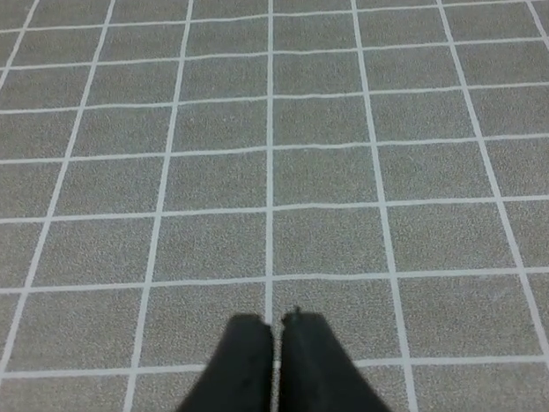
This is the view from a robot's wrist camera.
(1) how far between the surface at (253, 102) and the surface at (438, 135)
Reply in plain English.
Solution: It's about 91 millimeters.
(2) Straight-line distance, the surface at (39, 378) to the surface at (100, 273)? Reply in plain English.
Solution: About 50 millimeters, straight-line.
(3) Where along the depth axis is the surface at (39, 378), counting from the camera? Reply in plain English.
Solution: Roughly 282 millimeters from the viewpoint.
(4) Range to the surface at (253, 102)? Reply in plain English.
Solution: Its depth is about 390 millimeters.
